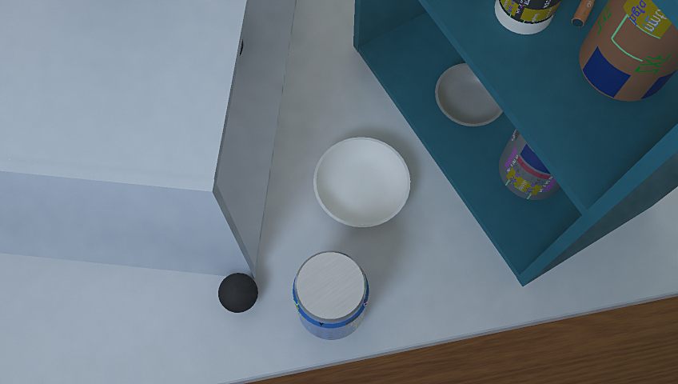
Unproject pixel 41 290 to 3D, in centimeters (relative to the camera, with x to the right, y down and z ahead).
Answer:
(-30.8, 10.2, 69.9)

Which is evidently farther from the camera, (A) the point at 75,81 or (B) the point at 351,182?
(B) the point at 351,182

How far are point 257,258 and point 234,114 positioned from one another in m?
0.170

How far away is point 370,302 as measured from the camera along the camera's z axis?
0.694m

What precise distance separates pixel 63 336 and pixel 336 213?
30.4cm

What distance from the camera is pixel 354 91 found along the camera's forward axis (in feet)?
2.566

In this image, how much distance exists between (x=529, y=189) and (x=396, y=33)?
0.813 ft

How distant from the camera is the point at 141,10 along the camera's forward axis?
0.518 m

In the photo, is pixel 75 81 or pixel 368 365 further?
pixel 368 365

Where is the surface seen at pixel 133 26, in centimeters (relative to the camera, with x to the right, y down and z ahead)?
(-15.7, -12.6, 51.2)

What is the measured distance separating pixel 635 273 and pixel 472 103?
25.0 centimetres

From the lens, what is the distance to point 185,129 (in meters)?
0.482

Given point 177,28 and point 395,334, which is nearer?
point 177,28

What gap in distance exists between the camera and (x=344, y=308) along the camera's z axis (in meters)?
0.596

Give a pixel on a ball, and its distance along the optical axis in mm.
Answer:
(237,293), 658 mm

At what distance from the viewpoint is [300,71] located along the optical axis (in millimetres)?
792

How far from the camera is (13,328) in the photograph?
685 mm

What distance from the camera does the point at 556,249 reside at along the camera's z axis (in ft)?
1.918
